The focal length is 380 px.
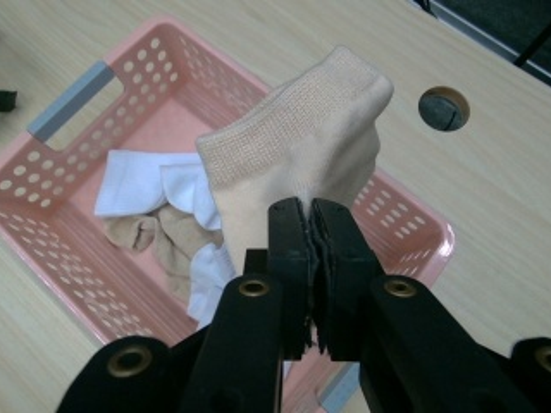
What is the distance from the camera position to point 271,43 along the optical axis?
0.391 metres

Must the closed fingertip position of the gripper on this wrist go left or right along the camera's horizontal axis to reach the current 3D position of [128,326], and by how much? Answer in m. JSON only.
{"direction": "left", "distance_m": 0.118}

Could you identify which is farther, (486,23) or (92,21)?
(486,23)

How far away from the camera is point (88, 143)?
32.6cm

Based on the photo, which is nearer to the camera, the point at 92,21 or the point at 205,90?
the point at 205,90

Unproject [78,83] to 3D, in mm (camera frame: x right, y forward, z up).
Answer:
(-154, 290, 96)

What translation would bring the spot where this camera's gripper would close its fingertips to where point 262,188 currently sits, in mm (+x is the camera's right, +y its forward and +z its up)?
(-13, 24, 13)

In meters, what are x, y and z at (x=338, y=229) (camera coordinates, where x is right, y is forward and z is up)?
(0.015, 0.089, -0.006)

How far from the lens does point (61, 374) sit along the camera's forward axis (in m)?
0.314

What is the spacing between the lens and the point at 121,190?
13.22 inches

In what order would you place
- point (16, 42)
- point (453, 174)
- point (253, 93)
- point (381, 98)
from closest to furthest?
point (381, 98) < point (253, 93) < point (453, 174) < point (16, 42)

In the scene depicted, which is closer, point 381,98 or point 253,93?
point 381,98

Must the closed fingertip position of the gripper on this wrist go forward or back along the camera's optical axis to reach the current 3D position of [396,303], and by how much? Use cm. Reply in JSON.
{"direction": "back", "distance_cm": 4.5}

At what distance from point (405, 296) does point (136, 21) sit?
1.434ft

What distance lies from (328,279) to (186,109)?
32.6 centimetres

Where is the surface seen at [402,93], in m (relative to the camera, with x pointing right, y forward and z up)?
(0.125, 0.370, 0.112)

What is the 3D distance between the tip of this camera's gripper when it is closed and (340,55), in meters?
0.076

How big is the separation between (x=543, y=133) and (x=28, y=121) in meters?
0.510

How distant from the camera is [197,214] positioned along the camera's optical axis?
30.1cm

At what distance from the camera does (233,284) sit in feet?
0.239

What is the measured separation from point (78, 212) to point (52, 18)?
0.234 meters

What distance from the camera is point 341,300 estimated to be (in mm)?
78

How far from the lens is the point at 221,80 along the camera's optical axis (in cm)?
32.0

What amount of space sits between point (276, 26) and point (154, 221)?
0.790 ft

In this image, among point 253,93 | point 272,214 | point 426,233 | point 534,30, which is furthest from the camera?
point 534,30

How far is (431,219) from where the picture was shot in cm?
25.4

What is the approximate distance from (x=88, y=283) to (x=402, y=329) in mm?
286
